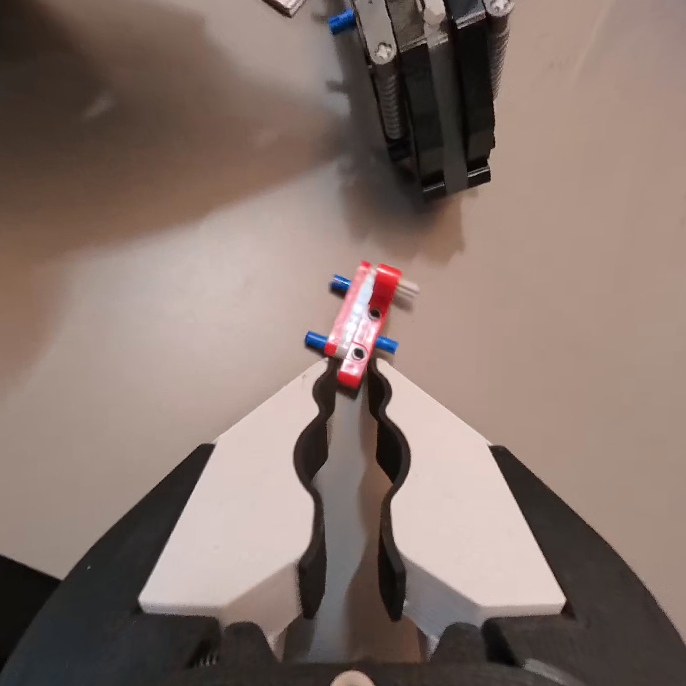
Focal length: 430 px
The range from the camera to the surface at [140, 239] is 15.7 cm.
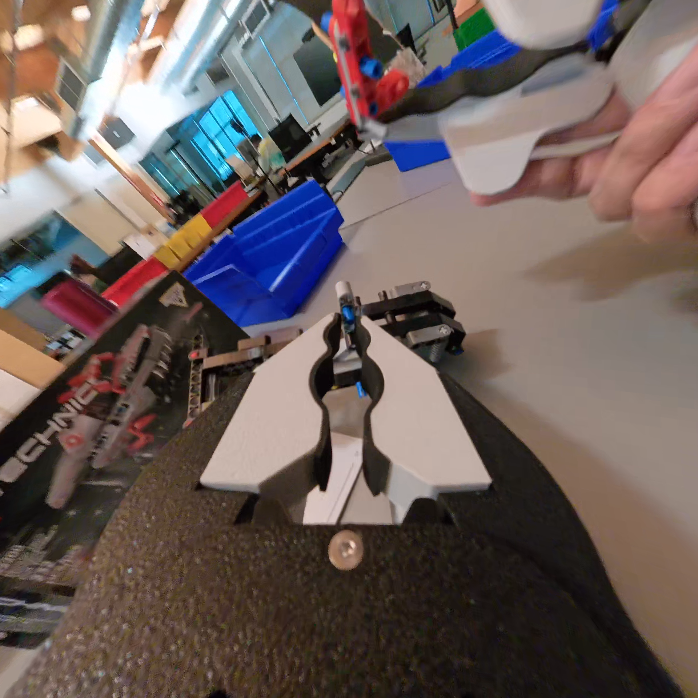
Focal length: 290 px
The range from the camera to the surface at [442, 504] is 6.1 cm.
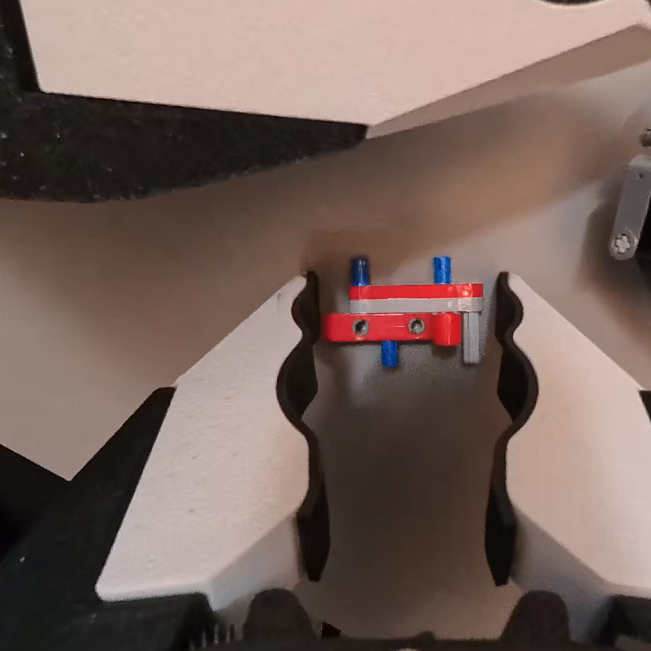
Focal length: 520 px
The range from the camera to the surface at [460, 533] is 17.2 cm.
